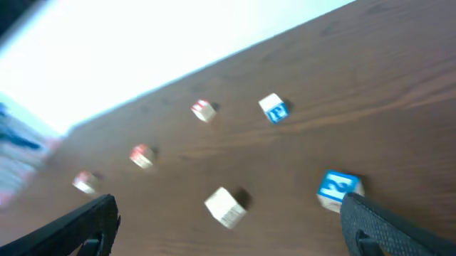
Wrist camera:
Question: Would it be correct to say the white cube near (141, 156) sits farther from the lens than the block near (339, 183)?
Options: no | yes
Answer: yes

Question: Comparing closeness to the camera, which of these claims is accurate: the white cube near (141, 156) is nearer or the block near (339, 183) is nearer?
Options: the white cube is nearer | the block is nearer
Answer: the block is nearer

